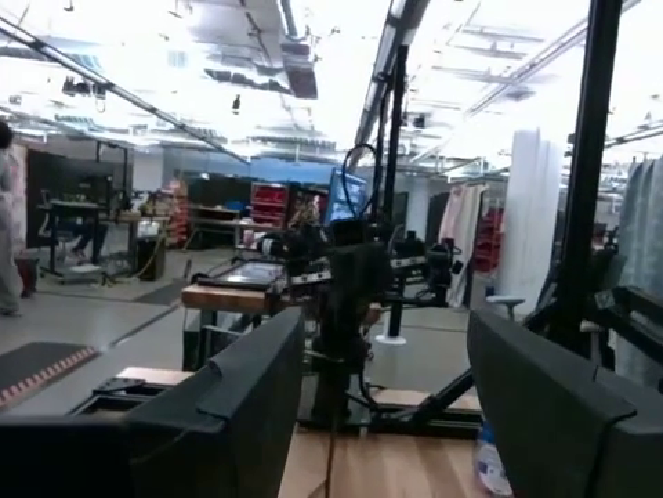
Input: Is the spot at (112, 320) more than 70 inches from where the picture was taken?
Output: yes
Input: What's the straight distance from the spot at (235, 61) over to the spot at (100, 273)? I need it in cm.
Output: approx 280.8 centimetres
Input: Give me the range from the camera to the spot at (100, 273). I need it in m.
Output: It's 5.178 metres away.
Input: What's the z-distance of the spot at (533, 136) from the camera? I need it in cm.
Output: The depth is 443.8 centimetres.
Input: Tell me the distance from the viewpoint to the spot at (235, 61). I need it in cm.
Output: Roughly 491.0 centimetres.
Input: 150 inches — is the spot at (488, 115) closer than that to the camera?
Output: no
